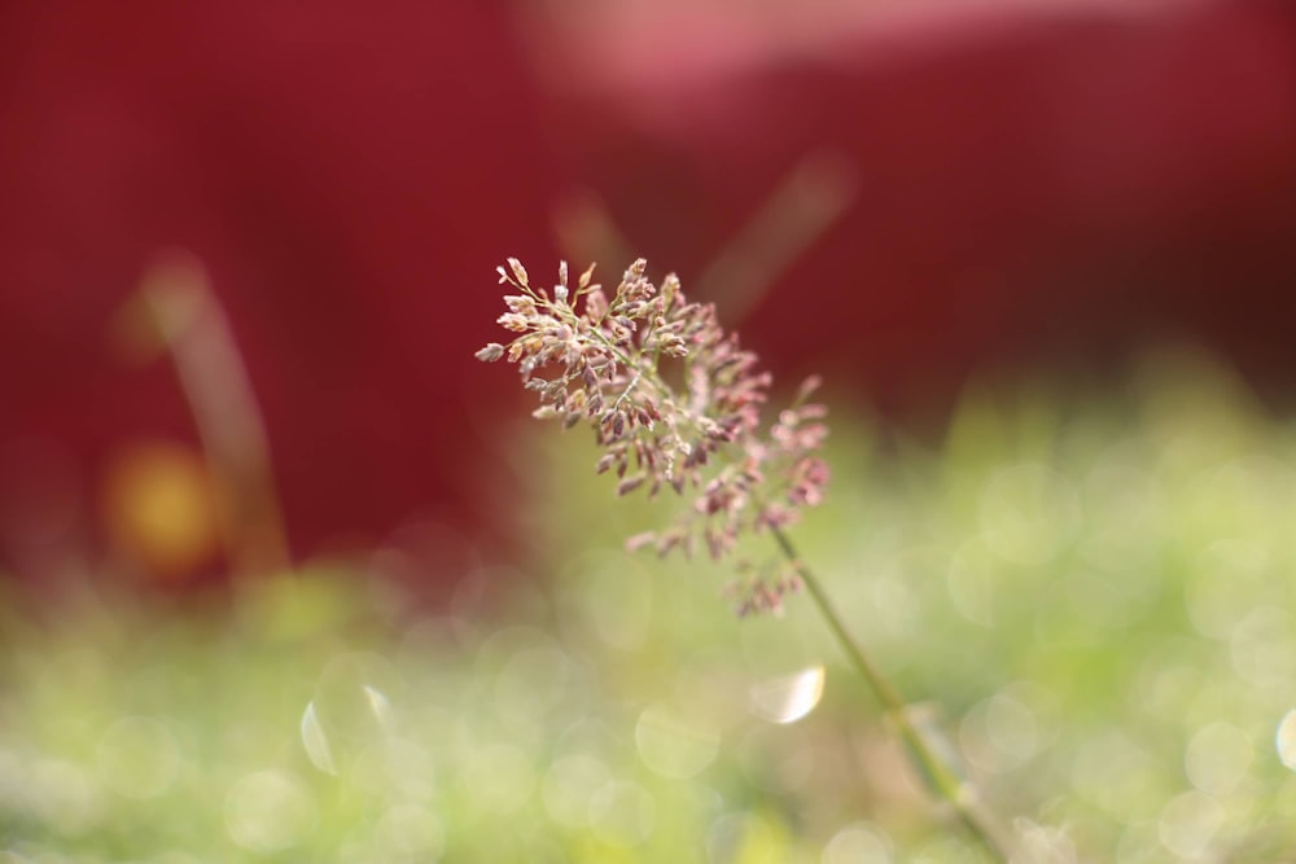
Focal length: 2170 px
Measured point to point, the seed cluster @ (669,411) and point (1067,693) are 13.7 centimeters apart.
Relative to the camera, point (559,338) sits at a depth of 23.2 centimeters.
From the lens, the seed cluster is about 24.1 centimeters away.
